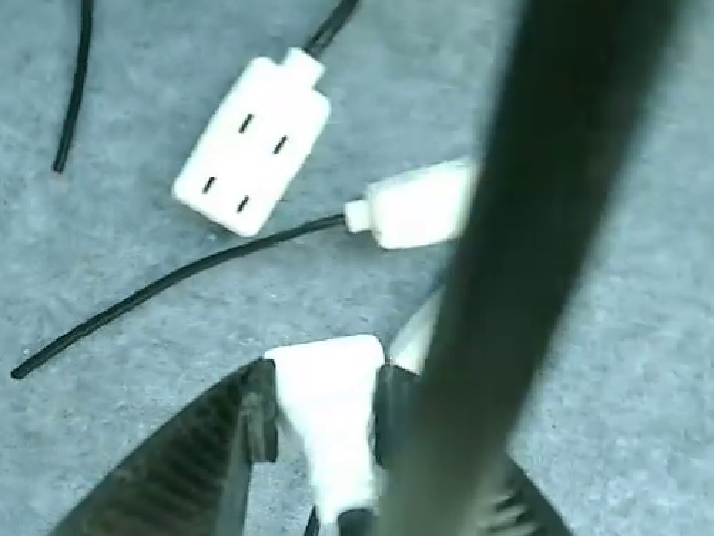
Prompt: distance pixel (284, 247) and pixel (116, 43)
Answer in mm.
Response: 83

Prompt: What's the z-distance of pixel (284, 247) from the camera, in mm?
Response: 223

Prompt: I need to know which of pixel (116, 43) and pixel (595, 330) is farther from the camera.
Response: pixel (595, 330)

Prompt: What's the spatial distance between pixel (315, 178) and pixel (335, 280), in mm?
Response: 37

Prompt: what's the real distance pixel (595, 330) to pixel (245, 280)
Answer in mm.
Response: 131

